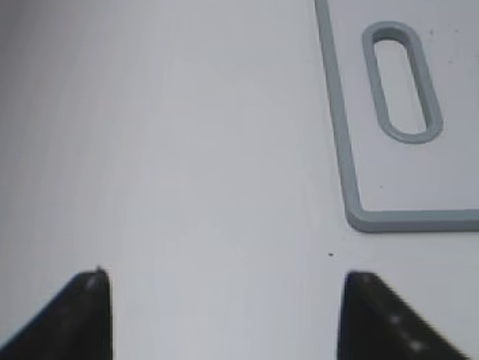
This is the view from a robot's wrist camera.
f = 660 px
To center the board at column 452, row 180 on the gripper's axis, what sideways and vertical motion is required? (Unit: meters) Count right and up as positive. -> (0.139, -0.087)
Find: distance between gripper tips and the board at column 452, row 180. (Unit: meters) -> 0.312
